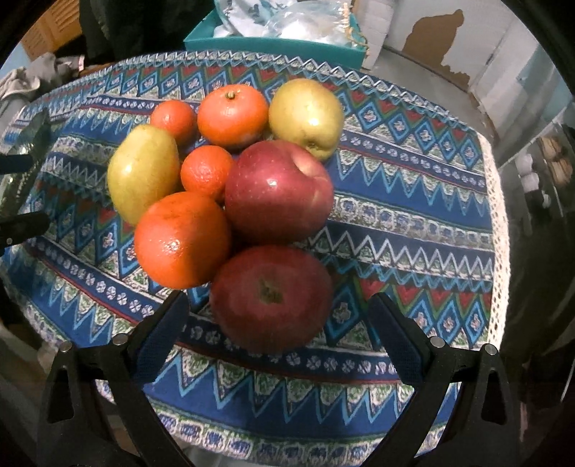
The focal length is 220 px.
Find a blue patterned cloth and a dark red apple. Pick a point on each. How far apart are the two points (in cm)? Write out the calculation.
Blue patterned cloth: at (408, 229), depth ≈ 17.6 cm
Dark red apple: at (272, 294), depth ≈ 10.4 cm
Difference across the image ≈ 12.5 cm
Depth difference = 17.6 - 10.4 = 7.2 cm
Straight-line distance = √(difference across the image² + depth difference²) = √(12.5² + 7.2²) = 14.4 cm
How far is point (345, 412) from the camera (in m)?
0.121
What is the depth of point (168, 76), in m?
0.214
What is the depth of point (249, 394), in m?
0.122
